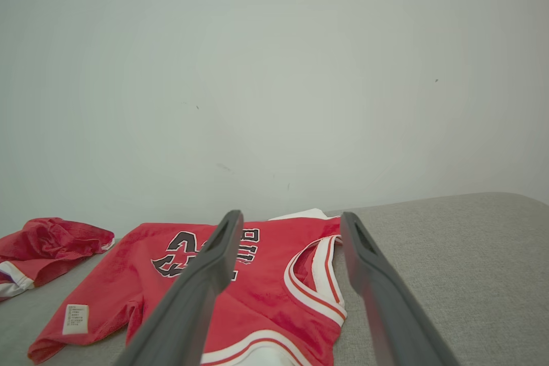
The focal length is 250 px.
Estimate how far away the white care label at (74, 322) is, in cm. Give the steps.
True span ≈ 3.1 cm
Edge pixels: (74, 333), (75, 304)
Span in the image = √((75 − 74)² + (333 − 304)²) = 29 px
Distance = focal length × true span ÷ span in the image = 250 × 3.1 ÷ 29 = 26.7 cm
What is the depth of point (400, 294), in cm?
6.9
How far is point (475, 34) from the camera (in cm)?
49.0
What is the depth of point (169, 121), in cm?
64.4
